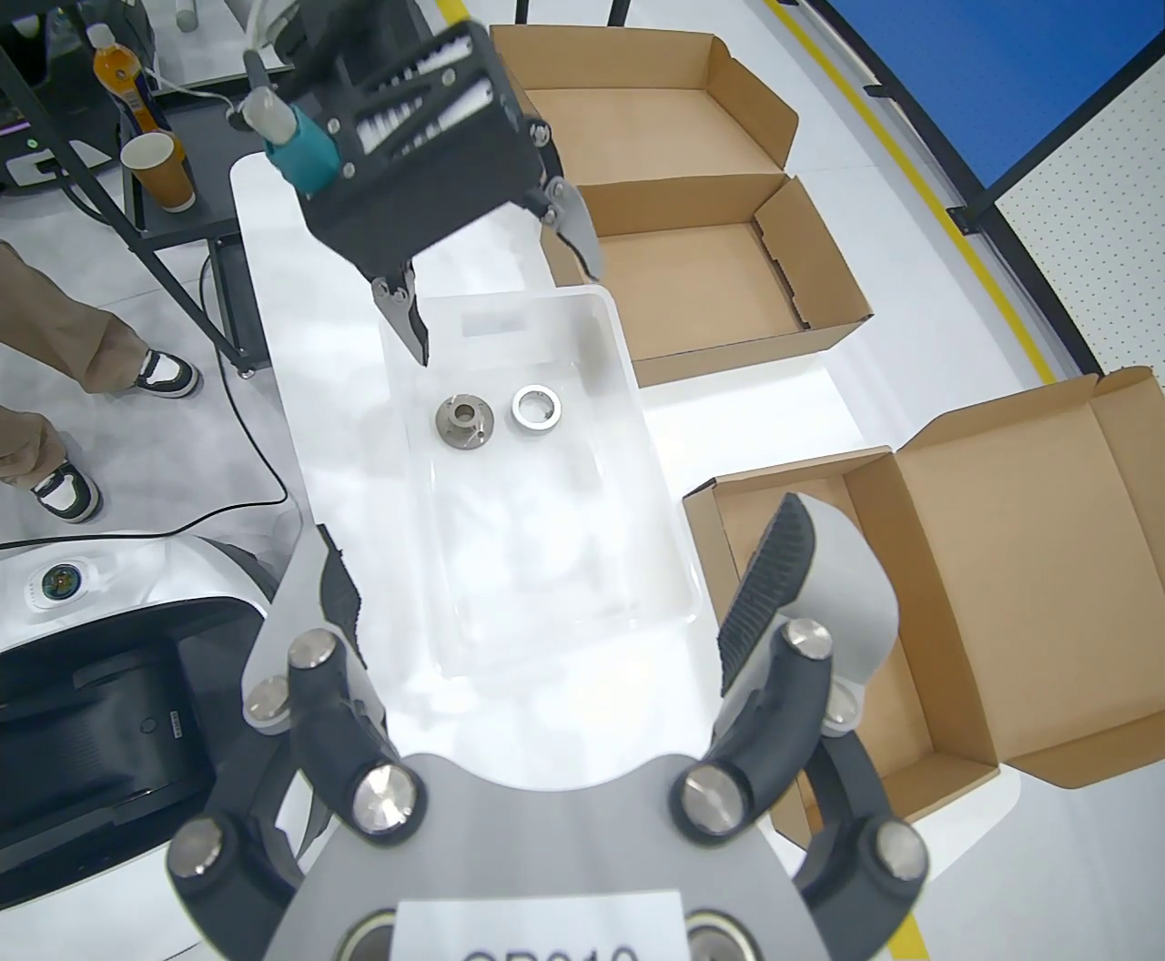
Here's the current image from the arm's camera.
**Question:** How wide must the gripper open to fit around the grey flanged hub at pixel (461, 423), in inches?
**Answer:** About 2.2 in.

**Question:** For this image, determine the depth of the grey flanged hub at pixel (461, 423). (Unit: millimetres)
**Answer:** 413 mm or so.

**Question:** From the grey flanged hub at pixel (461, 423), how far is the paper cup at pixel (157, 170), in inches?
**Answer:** Approximately 26.5 in.

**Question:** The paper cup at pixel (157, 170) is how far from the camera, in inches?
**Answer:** About 23.1 in.

